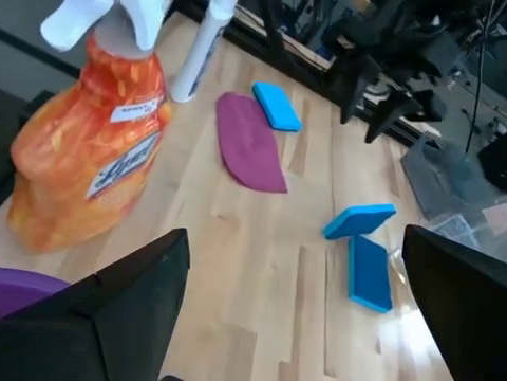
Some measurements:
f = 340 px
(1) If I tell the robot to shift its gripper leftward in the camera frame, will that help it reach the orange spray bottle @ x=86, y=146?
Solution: yes
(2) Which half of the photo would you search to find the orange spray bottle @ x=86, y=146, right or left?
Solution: left
